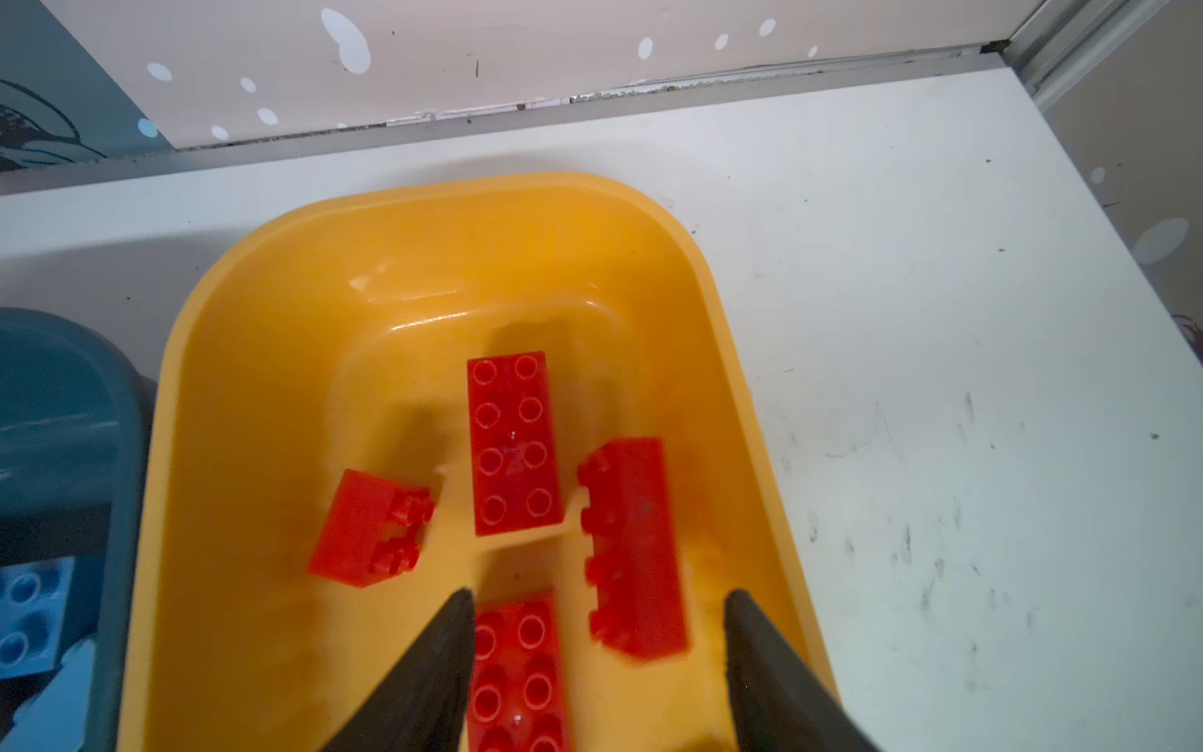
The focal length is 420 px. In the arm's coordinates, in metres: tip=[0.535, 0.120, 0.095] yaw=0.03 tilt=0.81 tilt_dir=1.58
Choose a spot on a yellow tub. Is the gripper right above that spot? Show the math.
Yellow tub: at (273, 364)
Where the gripper would land: (592, 582)
Offset right in the image ≈ -0.111 m
Offset up in the image ≈ 0.068 m
Image right, in the arm's axes = (cos(yaw), sin(yaw)) = (cos(0.03), sin(0.03)) = (1.000, 0.030)
Image up, in the arm's axes = (-sin(yaw), cos(yaw)) = (-0.030, 1.000)
Move = offset right * image right + offset up * image up = -0.111 * (1.000, 0.030) + 0.068 * (-0.030, 1.000) = (-0.113, 0.065) m
Goal = tip + move = (0.535, 0.120) + (-0.113, 0.065) = (0.422, 0.185) m
Distance to move = sqrt((-0.113)^2 + 0.065^2) = 0.130 m
Lined up (within 0.02 m)? 0.130 >= 0.02, so no
